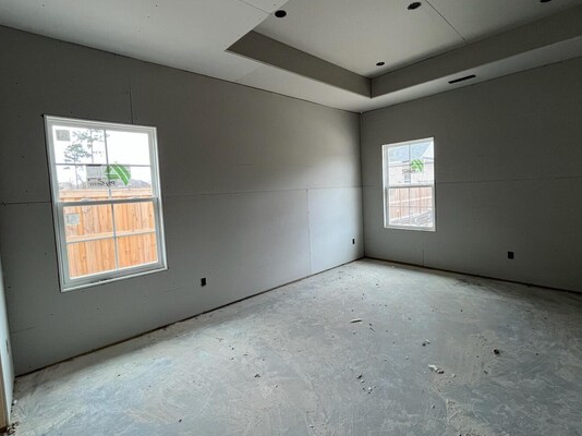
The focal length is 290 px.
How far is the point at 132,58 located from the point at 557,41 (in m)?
4.32

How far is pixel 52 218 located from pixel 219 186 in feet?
5.30

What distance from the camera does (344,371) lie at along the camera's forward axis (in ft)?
7.53

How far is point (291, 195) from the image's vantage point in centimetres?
436

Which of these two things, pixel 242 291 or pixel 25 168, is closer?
pixel 25 168

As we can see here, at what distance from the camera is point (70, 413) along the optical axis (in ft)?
6.44

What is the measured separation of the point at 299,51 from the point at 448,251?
3697mm

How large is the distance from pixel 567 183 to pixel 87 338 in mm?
5517

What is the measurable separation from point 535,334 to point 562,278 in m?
1.56

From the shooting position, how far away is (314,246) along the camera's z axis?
4767mm

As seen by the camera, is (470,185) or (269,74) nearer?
(269,74)

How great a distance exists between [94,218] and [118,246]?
13.7 inches

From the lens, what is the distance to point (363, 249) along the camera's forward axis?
5.74 metres

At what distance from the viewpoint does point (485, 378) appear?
7.02 feet

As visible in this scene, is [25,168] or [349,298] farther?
[349,298]

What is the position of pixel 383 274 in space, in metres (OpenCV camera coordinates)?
(1.46, 0.88, 4.66)

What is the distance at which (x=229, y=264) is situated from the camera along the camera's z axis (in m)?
3.66

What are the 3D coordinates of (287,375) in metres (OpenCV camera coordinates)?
(-0.03, 1.20, 2.27)

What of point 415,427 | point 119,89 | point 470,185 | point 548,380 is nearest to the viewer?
point 415,427

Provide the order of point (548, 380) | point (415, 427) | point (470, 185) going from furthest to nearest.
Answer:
point (470, 185), point (548, 380), point (415, 427)

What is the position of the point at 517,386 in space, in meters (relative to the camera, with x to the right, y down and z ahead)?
(1.55, 1.15, 2.05)

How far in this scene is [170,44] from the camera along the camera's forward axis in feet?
8.54

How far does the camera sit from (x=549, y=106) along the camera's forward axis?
3.59 meters
